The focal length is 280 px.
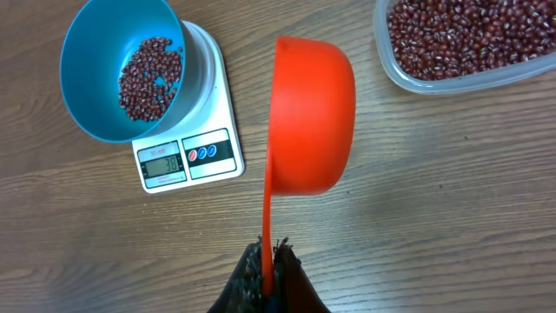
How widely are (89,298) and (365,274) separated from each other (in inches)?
16.68

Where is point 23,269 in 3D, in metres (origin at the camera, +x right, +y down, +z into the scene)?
(-0.434, 0.197, 0.481)

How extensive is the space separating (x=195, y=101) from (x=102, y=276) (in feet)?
1.058

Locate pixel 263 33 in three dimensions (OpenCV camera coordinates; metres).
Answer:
(-0.015, -0.156, 0.361)

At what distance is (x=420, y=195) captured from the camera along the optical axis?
30.9 cm

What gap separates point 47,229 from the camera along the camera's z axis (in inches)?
18.33

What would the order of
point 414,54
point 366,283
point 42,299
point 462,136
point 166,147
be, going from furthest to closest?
point 42,299
point 166,147
point 366,283
point 462,136
point 414,54

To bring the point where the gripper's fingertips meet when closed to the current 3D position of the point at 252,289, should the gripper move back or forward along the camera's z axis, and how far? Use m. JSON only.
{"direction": "back", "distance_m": 0.031}

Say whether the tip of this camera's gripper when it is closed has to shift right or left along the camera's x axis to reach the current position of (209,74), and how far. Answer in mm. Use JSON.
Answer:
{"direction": "left", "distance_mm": 79}

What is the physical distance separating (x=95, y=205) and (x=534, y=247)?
56.4 cm

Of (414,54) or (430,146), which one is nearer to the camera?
(414,54)

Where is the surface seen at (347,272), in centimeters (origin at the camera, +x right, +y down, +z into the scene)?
(8.4, 13.8, 33.0)

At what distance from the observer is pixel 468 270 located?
295mm

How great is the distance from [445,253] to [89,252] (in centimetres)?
50.0

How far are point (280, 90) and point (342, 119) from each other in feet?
0.072

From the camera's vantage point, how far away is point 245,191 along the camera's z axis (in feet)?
1.204

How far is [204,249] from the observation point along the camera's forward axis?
1.257 feet

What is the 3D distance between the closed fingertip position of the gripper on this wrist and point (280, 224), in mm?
264

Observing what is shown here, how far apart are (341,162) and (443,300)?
303 mm

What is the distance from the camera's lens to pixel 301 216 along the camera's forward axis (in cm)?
34.6

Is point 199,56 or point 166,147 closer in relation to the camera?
point 199,56

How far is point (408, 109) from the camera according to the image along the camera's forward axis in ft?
1.027

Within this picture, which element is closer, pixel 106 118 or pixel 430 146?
pixel 430 146

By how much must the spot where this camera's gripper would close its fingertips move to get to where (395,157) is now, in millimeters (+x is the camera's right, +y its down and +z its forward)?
(136, -32, 222)

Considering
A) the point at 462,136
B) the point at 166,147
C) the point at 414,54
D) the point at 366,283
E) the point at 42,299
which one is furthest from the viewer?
the point at 42,299

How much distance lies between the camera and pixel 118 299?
0.424 m

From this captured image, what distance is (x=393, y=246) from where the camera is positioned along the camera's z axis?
1.037 ft
